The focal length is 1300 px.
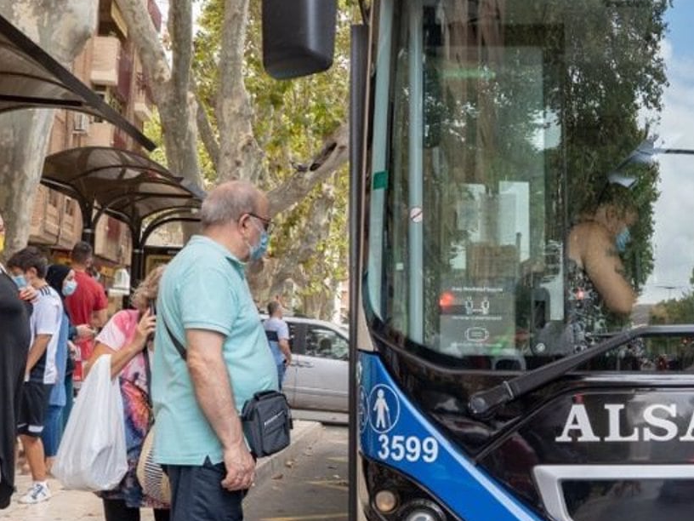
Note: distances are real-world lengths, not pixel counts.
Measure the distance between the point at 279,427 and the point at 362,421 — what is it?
2.45 ft

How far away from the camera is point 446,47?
3.94m

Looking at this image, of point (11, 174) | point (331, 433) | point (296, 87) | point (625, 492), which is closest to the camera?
point (625, 492)

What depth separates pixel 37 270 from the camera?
9562mm

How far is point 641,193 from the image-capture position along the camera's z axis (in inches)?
148

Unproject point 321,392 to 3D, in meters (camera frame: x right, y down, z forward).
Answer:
(-0.40, 2.15, 21.32)

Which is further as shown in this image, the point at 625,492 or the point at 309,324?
the point at 309,324

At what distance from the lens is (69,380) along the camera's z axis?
1128 cm

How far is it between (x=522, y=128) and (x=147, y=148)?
886cm

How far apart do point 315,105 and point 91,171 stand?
9.68 meters

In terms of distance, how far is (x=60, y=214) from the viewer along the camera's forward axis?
110 ft

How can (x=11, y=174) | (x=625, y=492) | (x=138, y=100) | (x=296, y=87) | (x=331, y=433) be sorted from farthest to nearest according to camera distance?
(x=138, y=100), (x=296, y=87), (x=331, y=433), (x=11, y=174), (x=625, y=492)

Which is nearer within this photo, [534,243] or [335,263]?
[534,243]

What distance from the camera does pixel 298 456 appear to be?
1572 centimetres

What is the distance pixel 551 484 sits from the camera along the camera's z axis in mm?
3510

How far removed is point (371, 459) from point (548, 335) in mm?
642

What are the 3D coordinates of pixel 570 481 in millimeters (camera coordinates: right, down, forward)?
(608, 602, 3501)

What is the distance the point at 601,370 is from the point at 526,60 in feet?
3.22

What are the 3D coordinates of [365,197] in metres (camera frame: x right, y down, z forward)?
(0.06, -0.20, 4.13)

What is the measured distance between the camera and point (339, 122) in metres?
23.6

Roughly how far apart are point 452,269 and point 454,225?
138mm

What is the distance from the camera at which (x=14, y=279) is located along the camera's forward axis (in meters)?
9.28

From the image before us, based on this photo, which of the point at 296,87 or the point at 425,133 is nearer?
the point at 425,133
